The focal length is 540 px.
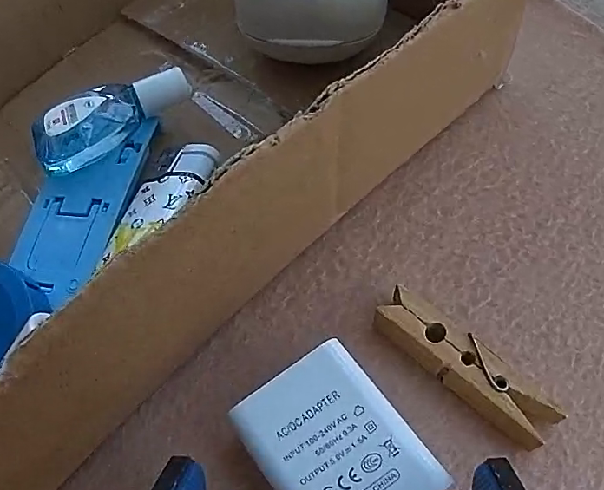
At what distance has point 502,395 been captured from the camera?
0.128 metres

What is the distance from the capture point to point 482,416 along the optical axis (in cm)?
13.6

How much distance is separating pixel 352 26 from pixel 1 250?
14.1 cm

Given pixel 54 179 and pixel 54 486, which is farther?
pixel 54 179

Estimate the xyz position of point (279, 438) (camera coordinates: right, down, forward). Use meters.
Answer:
(-0.006, 0.044, 0.118)

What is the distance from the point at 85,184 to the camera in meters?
0.171

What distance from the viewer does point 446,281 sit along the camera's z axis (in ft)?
0.517

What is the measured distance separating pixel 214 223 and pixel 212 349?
0.056 meters

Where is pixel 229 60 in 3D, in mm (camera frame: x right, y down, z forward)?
(-29, -74, 203)

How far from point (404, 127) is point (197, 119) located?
78 mm

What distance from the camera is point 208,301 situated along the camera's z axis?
5.20 inches

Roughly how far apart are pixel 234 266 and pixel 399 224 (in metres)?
0.061

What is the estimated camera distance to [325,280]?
16.0 cm

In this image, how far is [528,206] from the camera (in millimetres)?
168

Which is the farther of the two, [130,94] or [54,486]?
[130,94]

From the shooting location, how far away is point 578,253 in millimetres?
159
